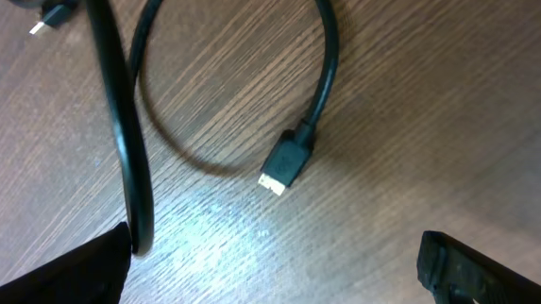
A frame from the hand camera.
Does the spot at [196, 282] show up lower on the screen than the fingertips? Yes.
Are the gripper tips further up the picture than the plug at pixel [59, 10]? No.
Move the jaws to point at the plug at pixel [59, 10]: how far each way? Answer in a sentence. Centering the claw on the plug at pixel [59, 10] means moving it 12.8 cm to the left and 6.3 cm up.
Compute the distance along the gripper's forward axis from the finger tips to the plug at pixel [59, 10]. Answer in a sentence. Measured along the approach axis, the fingertips are short of the plug at pixel [59, 10] by 11.6 cm.
